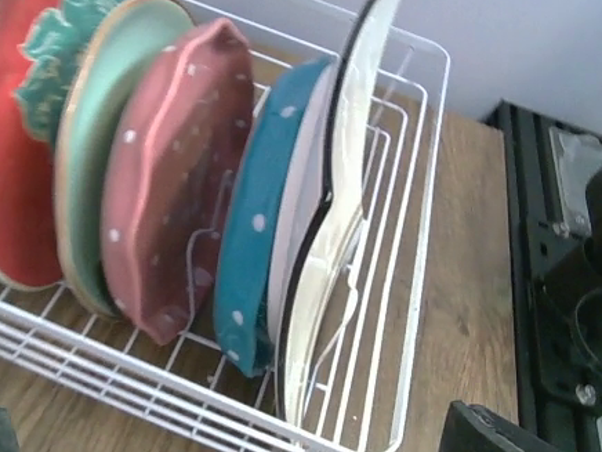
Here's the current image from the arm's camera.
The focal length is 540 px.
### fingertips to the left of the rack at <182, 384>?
No.

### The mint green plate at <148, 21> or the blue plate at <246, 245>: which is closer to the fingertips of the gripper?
The blue plate.

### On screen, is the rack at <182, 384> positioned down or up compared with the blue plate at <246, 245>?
Down.

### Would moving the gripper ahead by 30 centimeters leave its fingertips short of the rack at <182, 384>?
No.

